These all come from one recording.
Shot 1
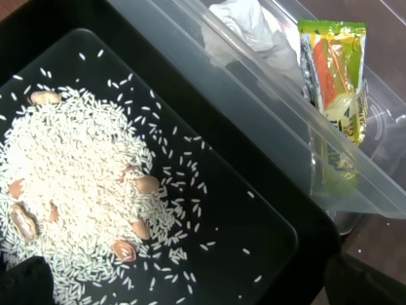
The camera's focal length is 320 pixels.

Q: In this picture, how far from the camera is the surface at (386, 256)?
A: 26.8 centimeters
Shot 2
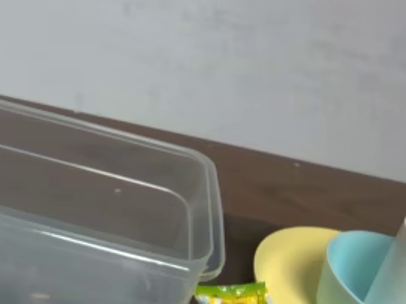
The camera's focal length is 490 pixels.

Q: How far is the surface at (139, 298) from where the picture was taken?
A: 25.1 centimeters
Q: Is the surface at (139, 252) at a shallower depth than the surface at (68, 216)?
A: yes
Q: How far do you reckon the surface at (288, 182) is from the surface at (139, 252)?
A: 37.2 centimeters
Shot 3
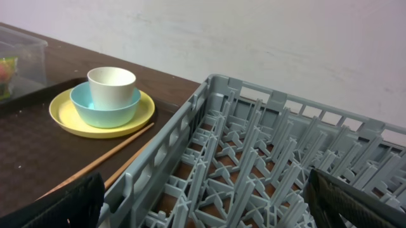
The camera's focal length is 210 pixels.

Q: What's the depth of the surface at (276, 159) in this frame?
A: 37.0 centimeters
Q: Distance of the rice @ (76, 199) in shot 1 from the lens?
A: 21.8 centimeters
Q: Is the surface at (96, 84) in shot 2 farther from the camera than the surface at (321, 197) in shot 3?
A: yes
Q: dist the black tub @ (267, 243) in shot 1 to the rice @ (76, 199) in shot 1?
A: 14.8 centimeters
